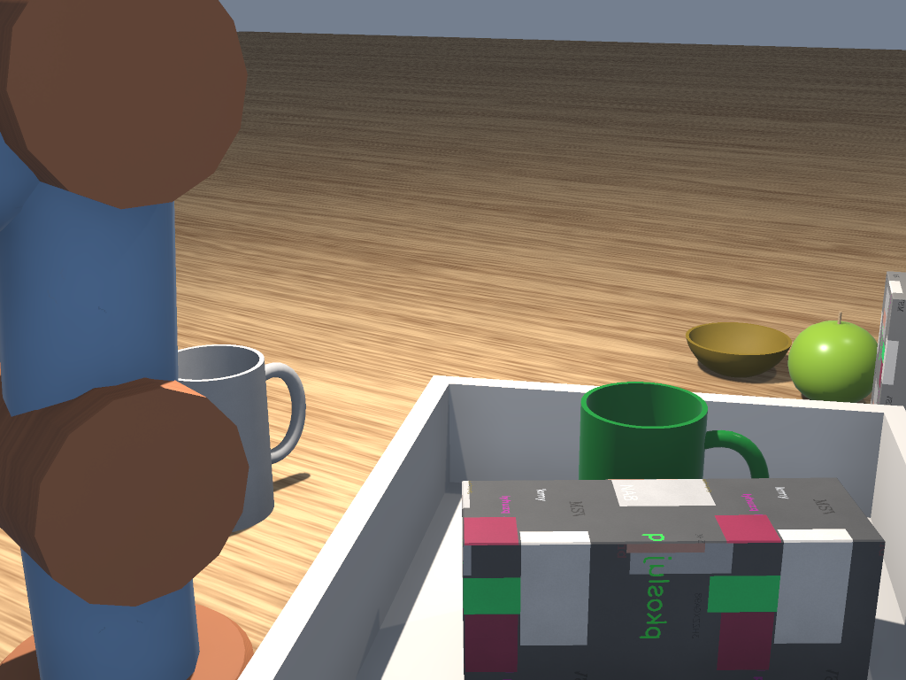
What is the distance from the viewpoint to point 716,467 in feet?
2.308

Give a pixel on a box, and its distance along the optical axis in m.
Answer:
[667, 580], 0.515 m

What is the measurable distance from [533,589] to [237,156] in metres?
1.712

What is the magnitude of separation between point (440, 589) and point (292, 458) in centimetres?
21.4

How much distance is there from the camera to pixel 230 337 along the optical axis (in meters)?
1.056

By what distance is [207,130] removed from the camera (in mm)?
410

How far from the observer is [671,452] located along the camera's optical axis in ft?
1.944

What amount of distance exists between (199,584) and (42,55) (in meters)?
0.356

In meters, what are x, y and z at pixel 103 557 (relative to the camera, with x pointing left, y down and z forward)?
(0.136, 0.084, 0.424)

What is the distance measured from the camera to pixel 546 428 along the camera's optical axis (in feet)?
2.360

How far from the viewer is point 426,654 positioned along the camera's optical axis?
55.8 cm

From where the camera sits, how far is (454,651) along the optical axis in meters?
0.561

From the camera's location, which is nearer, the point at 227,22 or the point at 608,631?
the point at 227,22

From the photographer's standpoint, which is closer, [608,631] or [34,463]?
[34,463]

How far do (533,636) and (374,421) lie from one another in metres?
0.356

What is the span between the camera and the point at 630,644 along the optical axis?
0.527 meters

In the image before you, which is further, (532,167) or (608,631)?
(532,167)

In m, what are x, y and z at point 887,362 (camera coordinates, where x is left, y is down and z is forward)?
(-0.298, 0.015, 0.748)
